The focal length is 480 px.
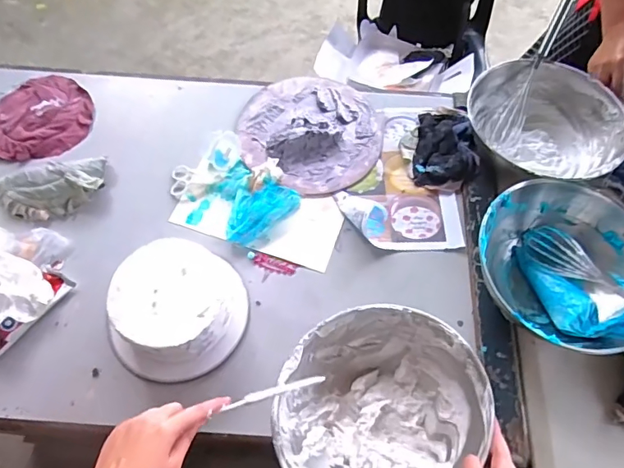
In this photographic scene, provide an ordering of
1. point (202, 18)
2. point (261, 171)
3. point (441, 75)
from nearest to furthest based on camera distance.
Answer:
point (261, 171) → point (441, 75) → point (202, 18)

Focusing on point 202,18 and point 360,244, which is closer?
point 360,244

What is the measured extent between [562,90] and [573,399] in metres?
0.48

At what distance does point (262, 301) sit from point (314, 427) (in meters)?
0.18

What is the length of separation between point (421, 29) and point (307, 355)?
107.0 centimetres

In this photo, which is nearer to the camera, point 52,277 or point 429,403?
point 429,403

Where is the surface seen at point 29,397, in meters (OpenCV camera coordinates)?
(-0.369, 0.214, 0.631)

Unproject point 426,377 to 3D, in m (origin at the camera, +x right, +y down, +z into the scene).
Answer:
(0.145, 0.181, 0.610)

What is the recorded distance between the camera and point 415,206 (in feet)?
2.50

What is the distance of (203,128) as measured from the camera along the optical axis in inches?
33.49

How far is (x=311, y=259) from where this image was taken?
72.0 cm

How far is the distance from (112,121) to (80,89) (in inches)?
3.61

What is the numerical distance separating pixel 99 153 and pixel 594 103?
796 millimetres

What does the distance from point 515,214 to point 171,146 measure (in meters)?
0.56

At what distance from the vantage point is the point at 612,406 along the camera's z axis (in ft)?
2.03

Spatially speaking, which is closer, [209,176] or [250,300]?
[250,300]

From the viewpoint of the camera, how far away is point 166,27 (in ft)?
5.82

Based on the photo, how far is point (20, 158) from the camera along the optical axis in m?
0.78

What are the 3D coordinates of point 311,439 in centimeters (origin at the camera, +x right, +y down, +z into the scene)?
(0.0, 24.9, 58.4)

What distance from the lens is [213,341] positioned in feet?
2.11

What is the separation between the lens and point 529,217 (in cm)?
69.7

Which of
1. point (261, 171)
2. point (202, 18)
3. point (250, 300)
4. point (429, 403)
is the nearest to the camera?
point (429, 403)

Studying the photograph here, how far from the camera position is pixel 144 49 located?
1756mm
